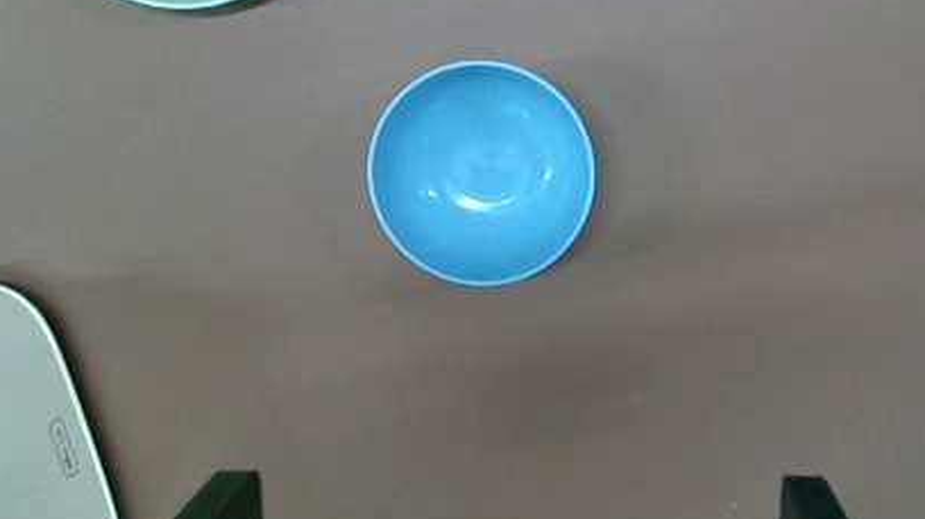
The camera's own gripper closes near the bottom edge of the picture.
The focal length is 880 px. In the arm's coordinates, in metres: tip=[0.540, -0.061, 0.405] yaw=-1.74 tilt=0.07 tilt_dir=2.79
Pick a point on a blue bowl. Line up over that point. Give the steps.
Blue bowl: pixel (479, 159)
Spot straight below the gripper: (572, 167)
Offset right in the picture: about -0.059 m
Offset up in the picture: about 0.003 m
Picture right, in the arm's axes = (cos(yaw), sin(yaw)) = (cos(-1.74), sin(-1.74)) = (-0.168, -0.986)
Picture up, in the arm's axes = (-sin(yaw), cos(yaw)) = (0.986, -0.168)
Move = offset right * picture right + offset up * picture up = -0.059 * (-0.168, -0.986) + 0.003 * (0.986, -0.168) = (0.013, 0.058) m
Target = tip + move = (0.540, -0.061) + (0.013, 0.058) = (0.553, -0.003) m
Length of the move = sqrt(0.013^2 + 0.058^2) = 0.059 m
Lined up already (within 0.02 m)? 0.059 >= 0.02, so no
